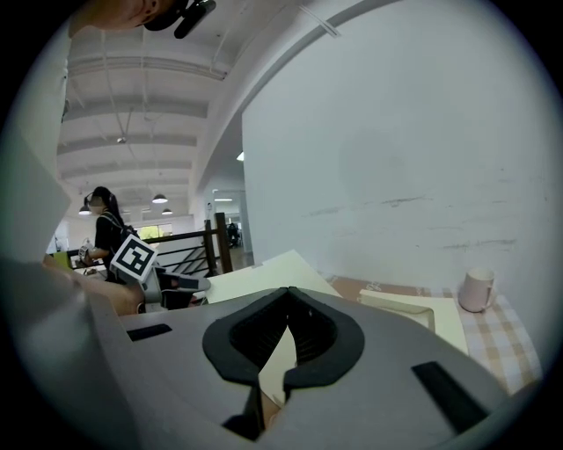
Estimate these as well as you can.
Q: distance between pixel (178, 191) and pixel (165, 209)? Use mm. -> 864 mm
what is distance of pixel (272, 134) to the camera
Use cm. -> 75.8 cm
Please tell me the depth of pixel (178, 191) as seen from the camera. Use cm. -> 431.0 cm
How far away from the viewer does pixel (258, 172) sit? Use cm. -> 91.2 cm
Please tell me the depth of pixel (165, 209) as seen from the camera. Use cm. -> 403.8 cm
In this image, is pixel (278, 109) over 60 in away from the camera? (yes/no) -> no
